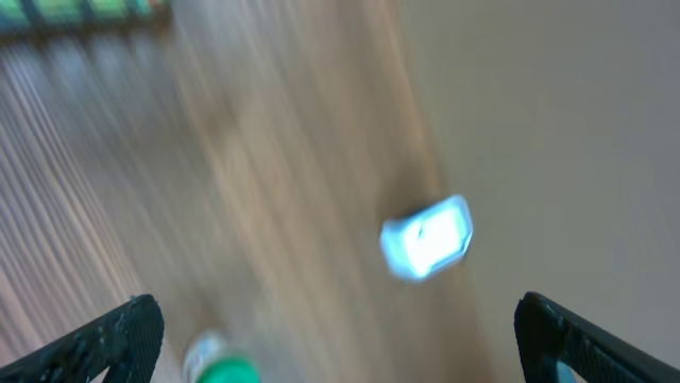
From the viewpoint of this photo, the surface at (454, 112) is 57.2 cm away.
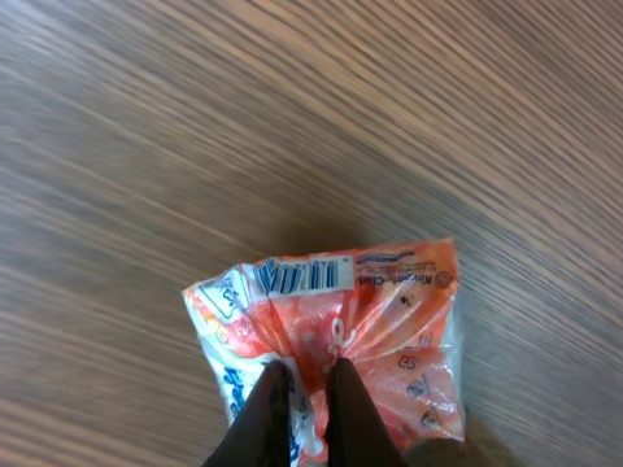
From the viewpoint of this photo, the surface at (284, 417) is 7.8 cm away.
